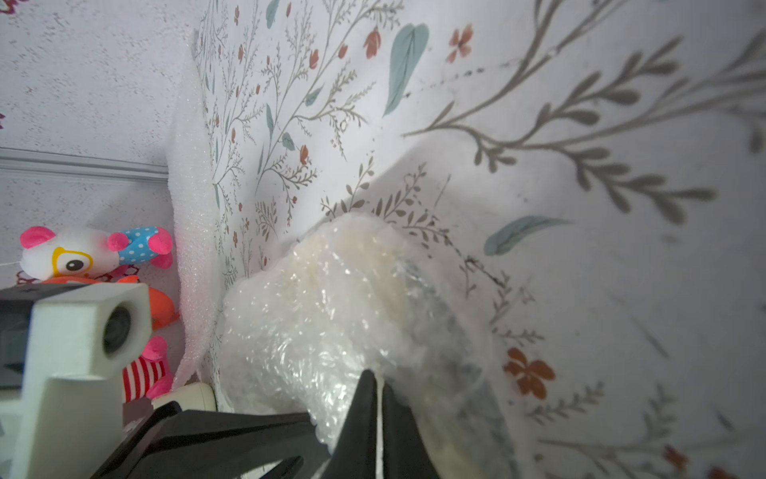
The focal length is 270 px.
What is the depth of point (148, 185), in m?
0.664
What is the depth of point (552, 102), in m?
0.074
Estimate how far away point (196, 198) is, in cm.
41.0
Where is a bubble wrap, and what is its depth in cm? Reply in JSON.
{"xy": [190, 183], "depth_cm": 44.2}
